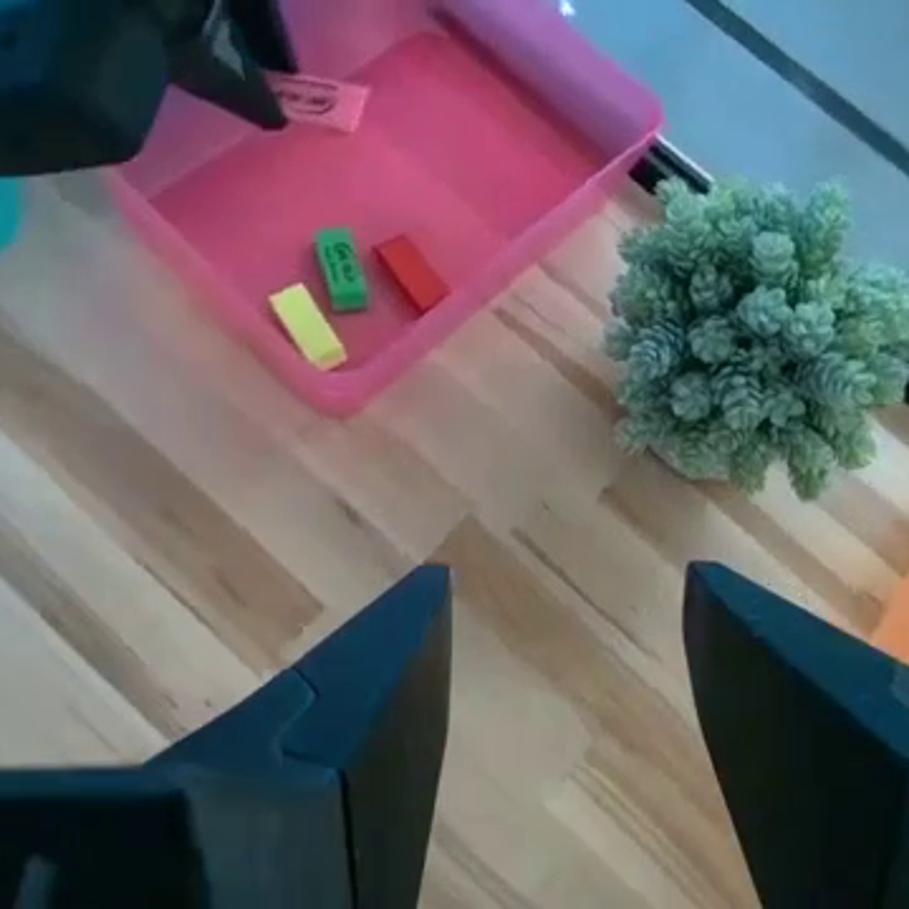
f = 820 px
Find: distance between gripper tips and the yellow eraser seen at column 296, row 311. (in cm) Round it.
36 cm.
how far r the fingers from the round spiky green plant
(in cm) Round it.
26 cm.
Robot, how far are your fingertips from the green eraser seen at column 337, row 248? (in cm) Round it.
38 cm.
